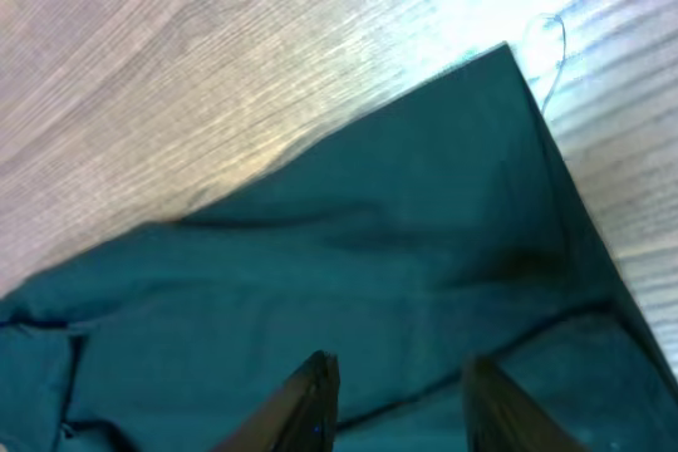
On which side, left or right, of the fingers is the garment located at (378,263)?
Left.
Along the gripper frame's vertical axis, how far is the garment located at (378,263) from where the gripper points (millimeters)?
Down 49 mm.
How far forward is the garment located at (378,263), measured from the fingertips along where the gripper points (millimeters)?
138 mm.
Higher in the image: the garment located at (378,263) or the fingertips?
The garment located at (378,263).
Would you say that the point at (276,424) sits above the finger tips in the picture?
No.
